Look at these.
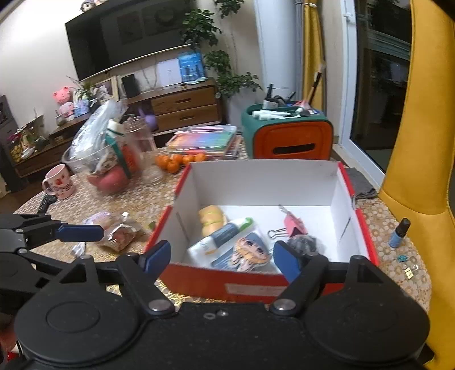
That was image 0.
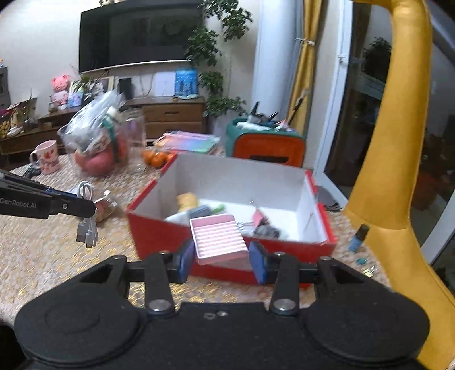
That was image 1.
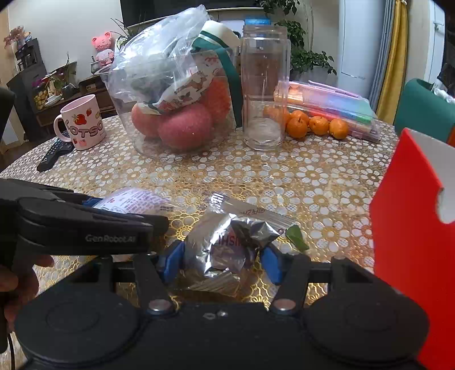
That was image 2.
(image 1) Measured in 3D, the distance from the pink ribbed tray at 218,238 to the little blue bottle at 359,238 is 33.6 cm.
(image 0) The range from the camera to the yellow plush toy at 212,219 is 35.6 cm.
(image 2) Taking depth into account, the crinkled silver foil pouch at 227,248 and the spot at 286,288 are 5.2 cm apart.
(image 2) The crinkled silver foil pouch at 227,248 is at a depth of 11.5 cm.
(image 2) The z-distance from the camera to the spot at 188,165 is 28.9 cm.
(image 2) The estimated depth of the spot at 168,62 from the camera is 22.4 cm.
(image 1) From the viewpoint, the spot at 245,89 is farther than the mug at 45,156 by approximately 119.1 cm.
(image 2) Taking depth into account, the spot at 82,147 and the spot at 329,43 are 163.5 cm apart.
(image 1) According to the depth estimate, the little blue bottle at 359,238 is 34.4 cm from the camera.
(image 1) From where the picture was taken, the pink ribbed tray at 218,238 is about 14.7 cm away.
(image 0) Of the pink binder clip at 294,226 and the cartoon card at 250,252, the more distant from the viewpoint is the pink binder clip.
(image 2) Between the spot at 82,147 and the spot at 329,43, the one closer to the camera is the spot at 82,147.
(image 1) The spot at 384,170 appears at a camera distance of 38.5 cm.
